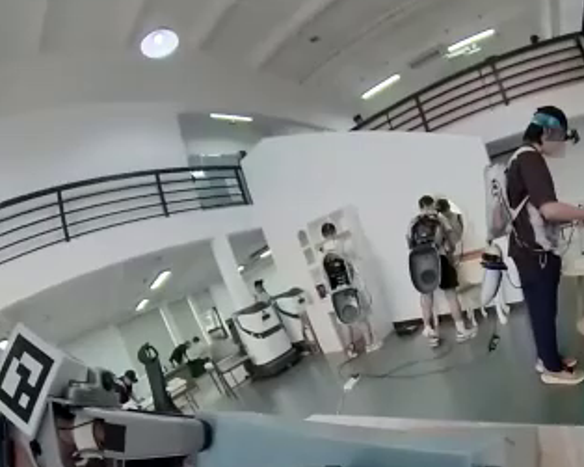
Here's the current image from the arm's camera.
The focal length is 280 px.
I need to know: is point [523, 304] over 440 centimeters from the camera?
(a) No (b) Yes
(a)
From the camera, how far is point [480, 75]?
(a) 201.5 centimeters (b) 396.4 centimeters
(b)
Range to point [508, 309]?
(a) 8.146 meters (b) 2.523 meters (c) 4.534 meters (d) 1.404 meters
(b)
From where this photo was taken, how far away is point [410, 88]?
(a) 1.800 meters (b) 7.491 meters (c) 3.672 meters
(b)
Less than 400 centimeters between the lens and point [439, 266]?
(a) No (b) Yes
(b)
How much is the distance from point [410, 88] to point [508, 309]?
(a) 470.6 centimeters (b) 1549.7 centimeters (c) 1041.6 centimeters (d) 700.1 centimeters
(d)
